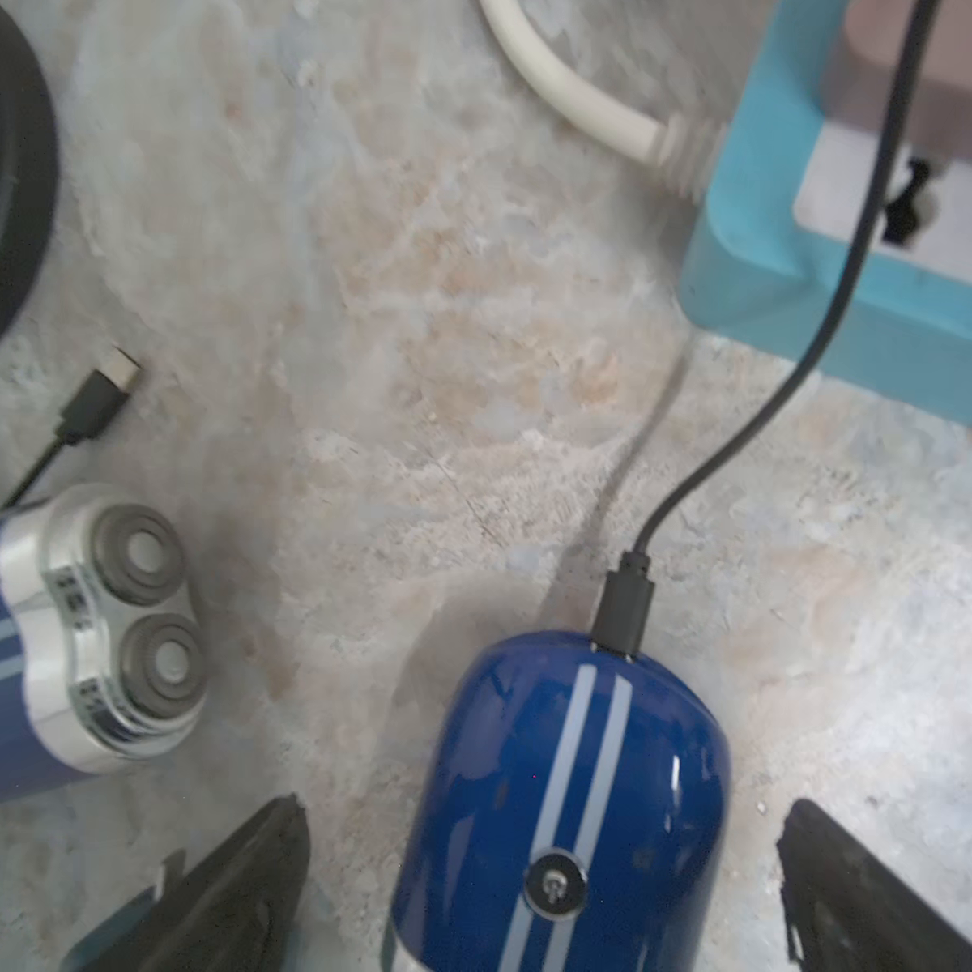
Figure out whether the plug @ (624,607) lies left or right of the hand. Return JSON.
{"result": "right"}
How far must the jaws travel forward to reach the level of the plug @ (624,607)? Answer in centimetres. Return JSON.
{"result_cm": 1.9}
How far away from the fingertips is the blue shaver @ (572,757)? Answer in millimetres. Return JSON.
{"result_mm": 17}
